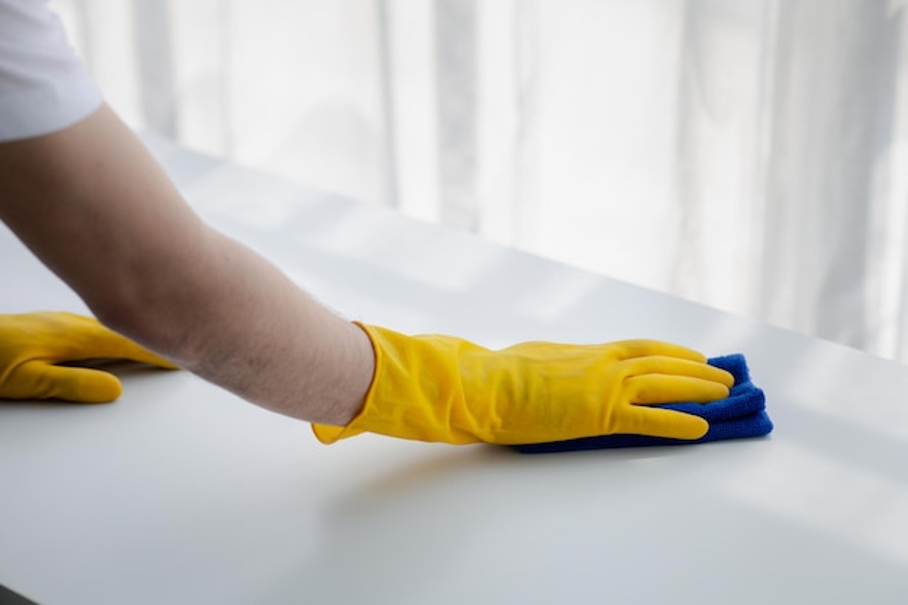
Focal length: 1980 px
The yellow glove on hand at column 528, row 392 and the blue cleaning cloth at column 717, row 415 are 0.13 metres apart.
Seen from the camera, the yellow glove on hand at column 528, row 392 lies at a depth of 1.32 metres.
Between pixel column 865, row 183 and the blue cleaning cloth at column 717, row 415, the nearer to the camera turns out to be the blue cleaning cloth at column 717, row 415.
